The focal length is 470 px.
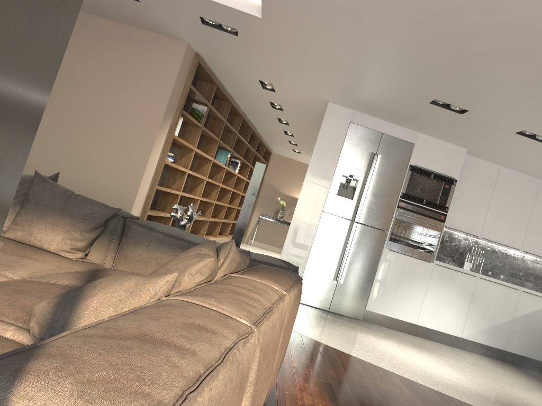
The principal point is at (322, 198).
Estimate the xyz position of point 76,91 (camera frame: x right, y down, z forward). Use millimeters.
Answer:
(-2749, -1195, 5211)

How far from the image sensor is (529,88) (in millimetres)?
3677

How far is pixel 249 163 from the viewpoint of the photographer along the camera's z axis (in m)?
10.1

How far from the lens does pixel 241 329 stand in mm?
1149

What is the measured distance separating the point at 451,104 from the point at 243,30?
215 centimetres

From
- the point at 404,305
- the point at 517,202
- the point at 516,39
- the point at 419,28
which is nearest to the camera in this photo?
the point at 516,39

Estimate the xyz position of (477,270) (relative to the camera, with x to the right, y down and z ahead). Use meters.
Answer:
(2.14, 0.99, 6.40)

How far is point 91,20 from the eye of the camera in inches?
207

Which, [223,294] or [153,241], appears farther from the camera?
[153,241]

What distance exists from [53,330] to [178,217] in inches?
84.5

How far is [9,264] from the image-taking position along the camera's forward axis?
6.73 feet

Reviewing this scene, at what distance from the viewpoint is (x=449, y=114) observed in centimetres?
492

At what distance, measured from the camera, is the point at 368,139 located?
5.88 m

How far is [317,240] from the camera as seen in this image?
5.78 m

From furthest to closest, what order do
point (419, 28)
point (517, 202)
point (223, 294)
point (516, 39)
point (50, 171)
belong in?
point (517, 202), point (50, 171), point (419, 28), point (516, 39), point (223, 294)

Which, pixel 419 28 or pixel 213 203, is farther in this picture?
pixel 213 203

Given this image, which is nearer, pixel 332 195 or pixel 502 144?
pixel 502 144

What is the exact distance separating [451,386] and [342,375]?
1.18 meters

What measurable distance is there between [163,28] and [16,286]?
3.98m

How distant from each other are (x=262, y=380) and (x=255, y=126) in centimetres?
807

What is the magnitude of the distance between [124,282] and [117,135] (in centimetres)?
427

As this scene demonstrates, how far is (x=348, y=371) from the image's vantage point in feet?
11.3

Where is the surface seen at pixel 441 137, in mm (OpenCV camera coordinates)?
(1502, -770, 5851)
